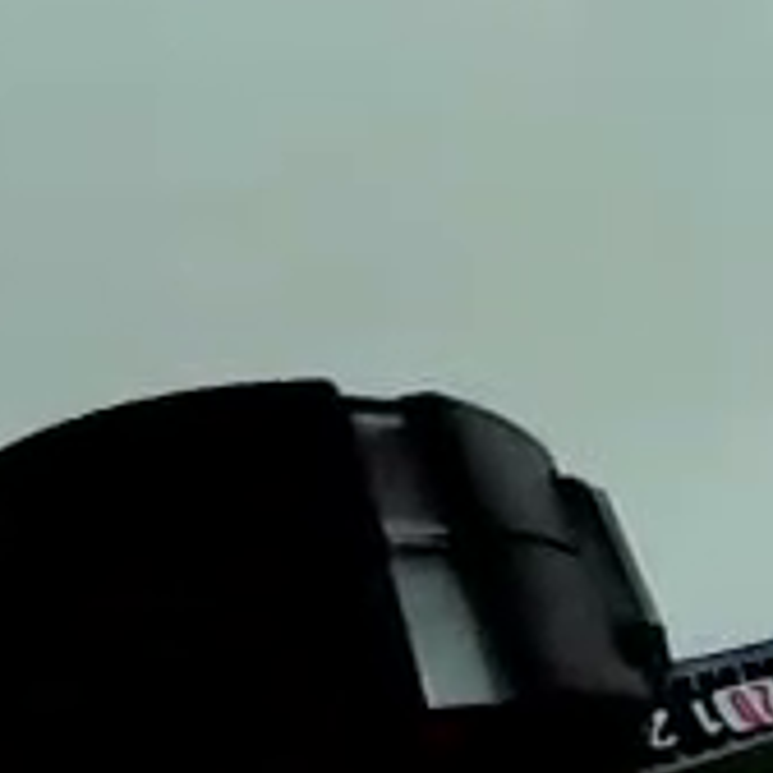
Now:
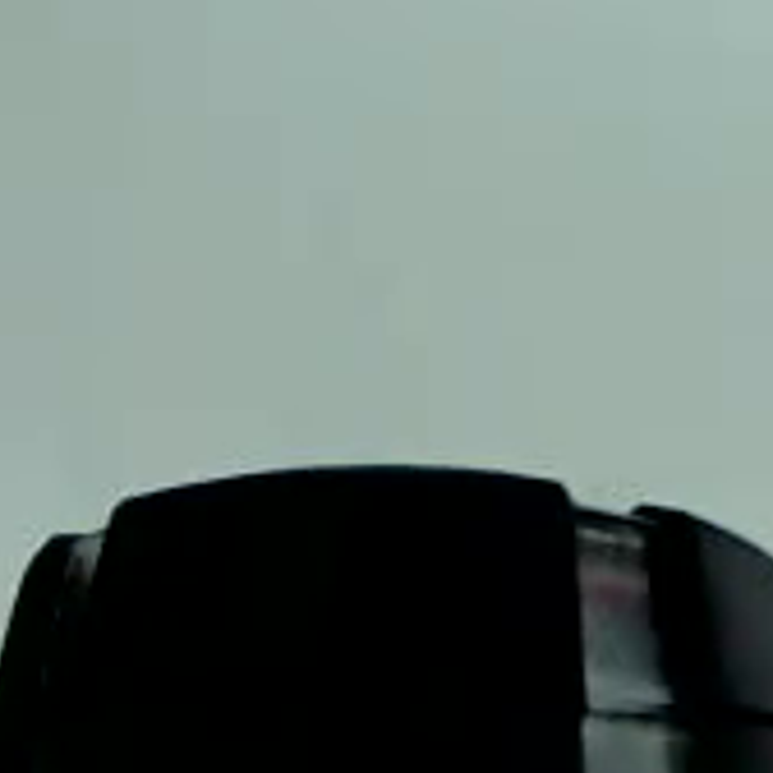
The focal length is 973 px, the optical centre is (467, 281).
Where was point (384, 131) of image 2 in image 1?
[111, 147]
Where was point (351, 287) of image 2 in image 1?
[105, 293]
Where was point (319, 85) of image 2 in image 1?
[45, 113]
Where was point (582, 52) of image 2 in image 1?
[283, 52]
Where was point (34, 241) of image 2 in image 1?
out of view
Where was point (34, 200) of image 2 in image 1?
out of view
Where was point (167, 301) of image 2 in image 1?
out of view
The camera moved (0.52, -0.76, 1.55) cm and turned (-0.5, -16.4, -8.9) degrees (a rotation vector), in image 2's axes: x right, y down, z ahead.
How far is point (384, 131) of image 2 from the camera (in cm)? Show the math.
In image 1: (111, 147)
Lens distortion: too large to triangulate
Depth by eye ≈ 21.6 cm
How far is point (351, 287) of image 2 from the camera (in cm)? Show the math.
In image 1: (105, 293)
Lens distortion: too large to triangulate
Depth by eye ≈ 18.4 cm
